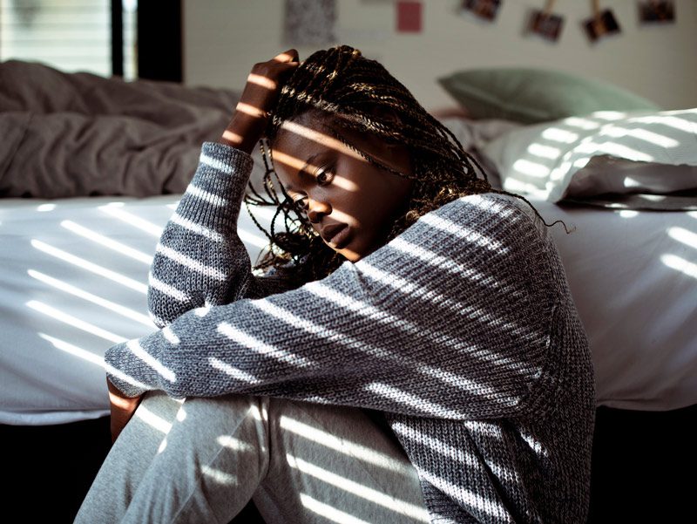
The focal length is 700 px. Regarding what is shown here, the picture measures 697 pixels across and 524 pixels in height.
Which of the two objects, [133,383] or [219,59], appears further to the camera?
[219,59]

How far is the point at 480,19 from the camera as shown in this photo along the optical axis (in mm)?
2484

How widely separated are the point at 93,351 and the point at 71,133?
0.62 metres

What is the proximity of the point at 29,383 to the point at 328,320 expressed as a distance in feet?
1.93

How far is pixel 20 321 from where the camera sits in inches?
41.8

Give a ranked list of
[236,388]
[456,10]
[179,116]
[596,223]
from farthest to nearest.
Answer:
[456,10] > [179,116] > [596,223] > [236,388]

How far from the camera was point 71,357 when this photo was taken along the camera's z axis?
1.07 meters

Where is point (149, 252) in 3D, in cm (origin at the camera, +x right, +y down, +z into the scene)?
(-31, -2, 110)

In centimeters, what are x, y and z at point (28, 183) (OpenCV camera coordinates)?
(-65, -16, 143)

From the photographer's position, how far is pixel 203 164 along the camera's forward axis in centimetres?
94

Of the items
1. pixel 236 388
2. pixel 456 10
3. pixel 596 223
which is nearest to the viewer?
pixel 236 388

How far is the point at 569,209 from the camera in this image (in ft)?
3.84

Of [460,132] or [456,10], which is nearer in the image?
[460,132]

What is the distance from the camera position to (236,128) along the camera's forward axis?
0.95 m

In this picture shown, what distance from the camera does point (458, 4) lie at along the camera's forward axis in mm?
2477

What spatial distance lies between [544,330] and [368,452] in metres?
0.25

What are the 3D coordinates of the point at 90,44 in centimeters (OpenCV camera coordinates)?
(-101, -85, 274)

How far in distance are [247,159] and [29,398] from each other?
1.67 ft

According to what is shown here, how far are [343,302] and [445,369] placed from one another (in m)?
0.14

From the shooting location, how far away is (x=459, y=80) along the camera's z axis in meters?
2.05

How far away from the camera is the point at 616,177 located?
1155 millimetres

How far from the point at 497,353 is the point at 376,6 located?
1963 millimetres

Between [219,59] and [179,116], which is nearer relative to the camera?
[179,116]
